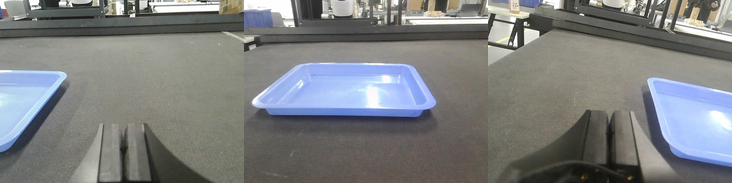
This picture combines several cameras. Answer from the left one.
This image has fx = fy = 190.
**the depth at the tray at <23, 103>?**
approximately 15.6 inches

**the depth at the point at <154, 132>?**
approximately 12.3 inches

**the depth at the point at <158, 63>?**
approximately 23.1 inches

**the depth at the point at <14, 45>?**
approximately 34.0 inches

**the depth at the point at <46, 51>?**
approximately 29.7 inches

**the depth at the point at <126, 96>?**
approximately 16.3 inches

